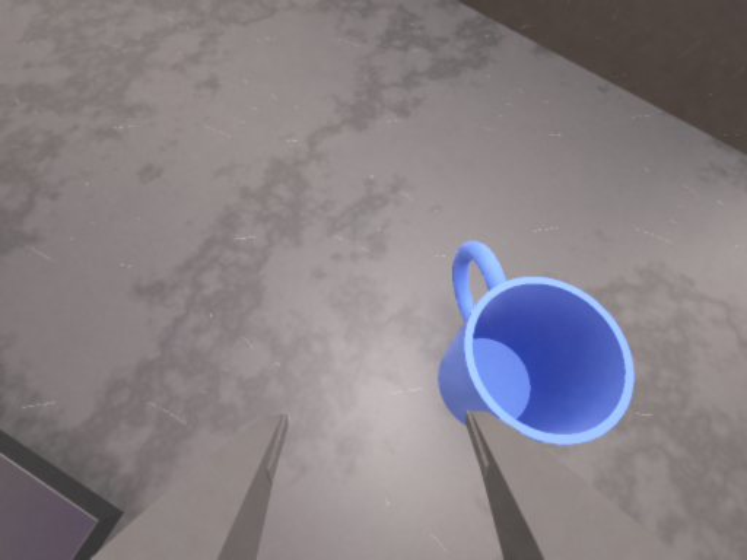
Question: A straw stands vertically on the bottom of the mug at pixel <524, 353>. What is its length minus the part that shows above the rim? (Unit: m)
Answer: 0.087 m.

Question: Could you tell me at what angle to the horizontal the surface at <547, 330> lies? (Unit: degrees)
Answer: 87°.

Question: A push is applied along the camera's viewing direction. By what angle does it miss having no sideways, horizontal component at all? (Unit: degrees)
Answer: 23°.

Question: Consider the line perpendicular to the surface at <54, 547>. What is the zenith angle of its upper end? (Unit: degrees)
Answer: 0°.

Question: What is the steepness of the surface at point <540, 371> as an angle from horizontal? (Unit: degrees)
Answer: 87°.

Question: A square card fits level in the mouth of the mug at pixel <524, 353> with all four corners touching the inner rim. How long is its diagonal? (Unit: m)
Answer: 0.064 m.

